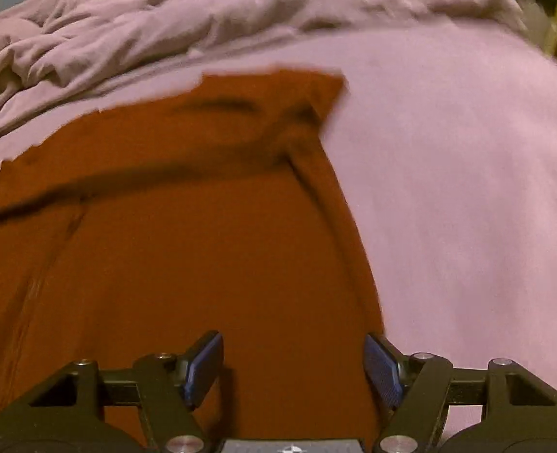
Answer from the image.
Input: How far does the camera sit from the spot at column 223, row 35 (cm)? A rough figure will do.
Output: Close to 56 centimeters.
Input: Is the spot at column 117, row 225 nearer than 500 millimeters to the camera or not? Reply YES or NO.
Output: YES
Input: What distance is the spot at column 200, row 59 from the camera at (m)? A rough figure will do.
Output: Its depth is about 0.56 meters.
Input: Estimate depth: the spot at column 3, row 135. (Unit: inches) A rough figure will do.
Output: It's 25 inches away.
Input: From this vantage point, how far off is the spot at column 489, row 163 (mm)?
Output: 237 millimeters from the camera.
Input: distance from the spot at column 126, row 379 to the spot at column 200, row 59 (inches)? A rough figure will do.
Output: Estimated: 23 inches.
